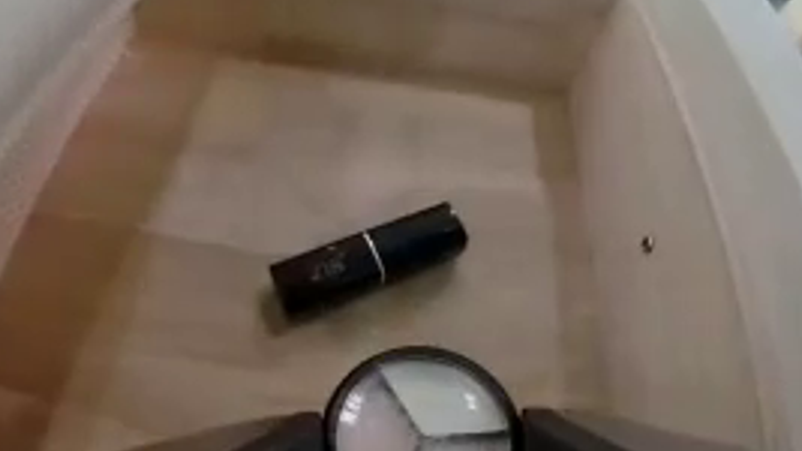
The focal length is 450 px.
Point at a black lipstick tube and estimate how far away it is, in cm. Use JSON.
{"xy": [364, 260], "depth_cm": 16.0}
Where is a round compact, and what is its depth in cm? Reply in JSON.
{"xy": [422, 440], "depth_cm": 9.5}
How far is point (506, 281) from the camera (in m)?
0.18
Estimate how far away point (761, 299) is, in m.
0.10
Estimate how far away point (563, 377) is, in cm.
16.5
